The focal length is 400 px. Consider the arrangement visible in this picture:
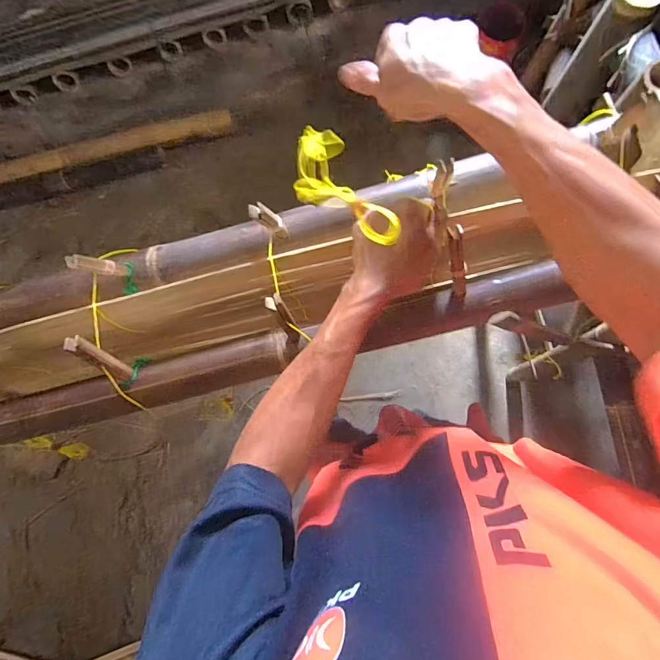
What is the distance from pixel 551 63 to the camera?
1247 mm

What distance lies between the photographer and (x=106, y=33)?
1.20 meters

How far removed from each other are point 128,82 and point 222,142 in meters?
0.32

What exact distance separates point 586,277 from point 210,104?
145.6 cm

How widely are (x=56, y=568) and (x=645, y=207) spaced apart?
1.68 metres

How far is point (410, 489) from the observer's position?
358 millimetres

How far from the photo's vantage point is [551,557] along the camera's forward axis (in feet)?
0.71

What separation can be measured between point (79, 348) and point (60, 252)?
140.9 cm

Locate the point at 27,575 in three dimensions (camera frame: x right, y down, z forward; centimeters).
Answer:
(-94.5, 77.3, 129.1)

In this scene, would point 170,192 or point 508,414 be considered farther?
point 170,192

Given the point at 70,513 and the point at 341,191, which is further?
the point at 70,513

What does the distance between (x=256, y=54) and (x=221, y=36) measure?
0.356 feet

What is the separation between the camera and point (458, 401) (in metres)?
1.19

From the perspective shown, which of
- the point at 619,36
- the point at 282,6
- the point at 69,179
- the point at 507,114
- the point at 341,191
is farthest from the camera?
the point at 69,179

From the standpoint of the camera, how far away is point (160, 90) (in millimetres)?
1354

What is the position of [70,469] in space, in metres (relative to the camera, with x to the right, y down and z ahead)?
(-0.841, 0.459, 1.343)

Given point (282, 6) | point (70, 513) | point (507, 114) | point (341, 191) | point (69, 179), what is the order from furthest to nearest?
point (69, 179), point (70, 513), point (282, 6), point (341, 191), point (507, 114)

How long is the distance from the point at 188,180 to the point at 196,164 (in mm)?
64

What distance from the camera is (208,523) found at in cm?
28.1

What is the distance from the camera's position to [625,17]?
697mm

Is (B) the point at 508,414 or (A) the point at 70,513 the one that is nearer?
(B) the point at 508,414

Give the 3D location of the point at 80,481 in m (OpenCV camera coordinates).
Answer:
(-0.808, 0.496, 1.342)

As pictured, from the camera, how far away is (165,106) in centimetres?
141.4
